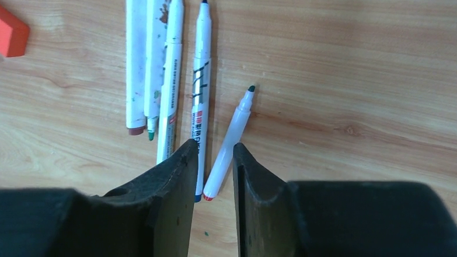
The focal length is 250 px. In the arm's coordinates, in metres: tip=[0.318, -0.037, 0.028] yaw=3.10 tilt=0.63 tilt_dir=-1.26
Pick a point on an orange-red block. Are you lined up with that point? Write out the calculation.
Orange-red block: pixel (4, 31)
Spot straight below the gripper: (221, 136)
Error right in the image: about -0.150 m
Error up in the image: about 0.068 m
Image right, in the arm's axes = (cos(yaw), sin(yaw)) = (cos(3.10), sin(3.10)) = (-0.999, 0.042)
Image up, in the arm's axes = (-sin(yaw), cos(yaw)) = (-0.042, -0.999)
Move = error right * image right + error up * image up = -0.150 * (-0.999, 0.042) + 0.068 * (-0.042, -0.999) = (0.147, -0.074) m
Target = tip + move = (0.318, -0.037) + (0.147, -0.074) = (0.465, -0.111) m
Distance to move = sqrt(0.147^2 + (-0.074)^2) = 0.165 m
Lined up (within 0.02 m)? 0.165 >= 0.02, so no
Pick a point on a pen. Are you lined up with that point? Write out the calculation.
Pen: pixel (203, 21)
Spot straight below the gripper: (221, 136)
Error right in the image: about -0.006 m
Error up in the image: about 0.070 m
Image right, in the arm's axes = (cos(yaw), sin(yaw)) = (cos(3.10), sin(3.10)) = (-0.999, 0.042)
Image up, in the arm's axes = (-sin(yaw), cos(yaw)) = (-0.042, -0.999)
Move = error right * image right + error up * image up = -0.006 * (-0.999, 0.042) + 0.070 * (-0.042, -0.999) = (0.003, -0.070) m
Target = tip + move = (0.318, -0.037) + (0.003, -0.070) = (0.321, -0.107) m
Distance to move = sqrt(0.003^2 + (-0.070)^2) = 0.070 m
Lined up (within 0.02 m)? 0.070 >= 0.02, so no
